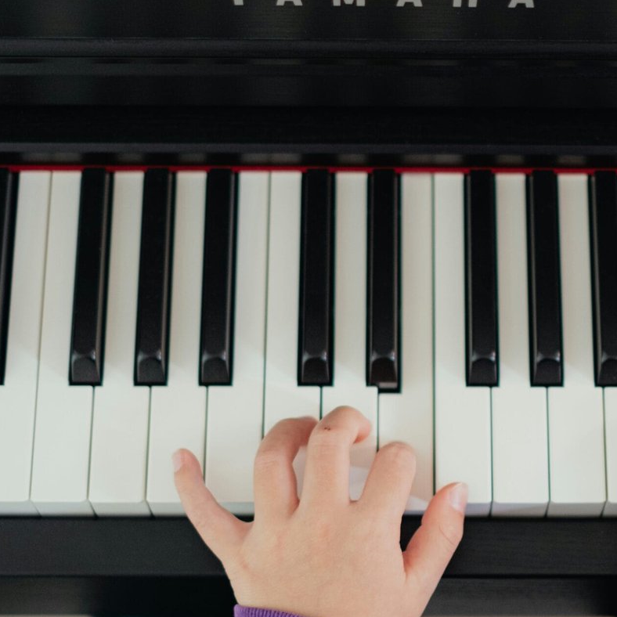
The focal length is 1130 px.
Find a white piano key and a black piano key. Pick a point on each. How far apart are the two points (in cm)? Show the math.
White piano key: pixel (120, 369), depth ≈ 47.5 cm
Black piano key: pixel (90, 279), depth ≈ 47.7 cm
Difference across the image ≈ 4.0 cm
Depth difference = 47.7 − 47.5 = 0.2 cm
Distance = √(difference across the image² + depth difference²) = √(4.0² + 0.2²) = 4.0 cm
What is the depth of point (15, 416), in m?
0.469
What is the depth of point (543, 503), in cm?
46.9
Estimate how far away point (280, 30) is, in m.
0.442
